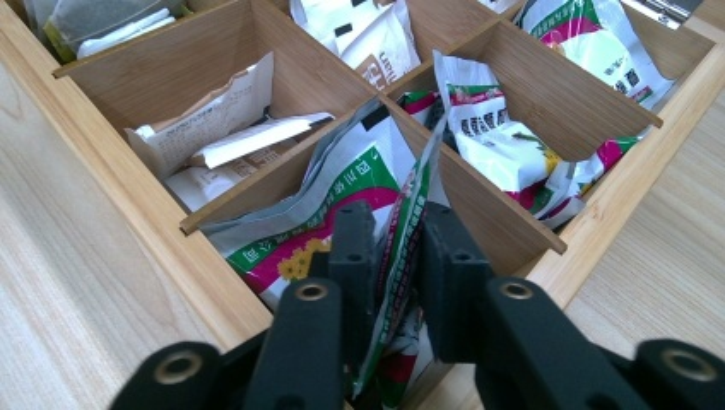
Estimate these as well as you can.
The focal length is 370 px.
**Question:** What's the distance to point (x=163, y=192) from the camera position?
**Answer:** Approx. 9.7 cm

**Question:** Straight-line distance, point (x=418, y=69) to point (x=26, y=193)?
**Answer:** Approx. 18.5 cm

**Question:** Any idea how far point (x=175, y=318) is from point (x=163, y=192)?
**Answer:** Approx. 7.9 cm

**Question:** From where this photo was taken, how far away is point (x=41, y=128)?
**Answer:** Approx. 18.8 cm

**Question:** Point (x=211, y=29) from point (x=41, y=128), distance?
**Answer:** Approx. 12.1 cm

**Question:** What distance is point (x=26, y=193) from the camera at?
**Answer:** Approx. 17.1 cm

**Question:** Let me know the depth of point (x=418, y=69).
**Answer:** Approx. 12.7 cm

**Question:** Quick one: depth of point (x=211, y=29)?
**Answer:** Approx. 13.8 cm

